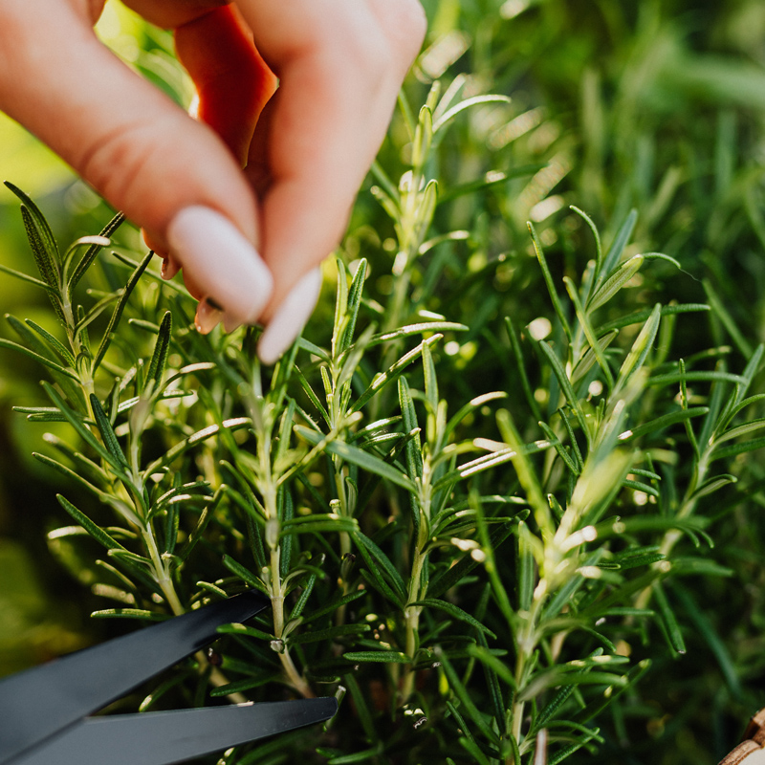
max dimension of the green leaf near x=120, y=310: 2.4 cm.
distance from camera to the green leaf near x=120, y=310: 14.9 cm.
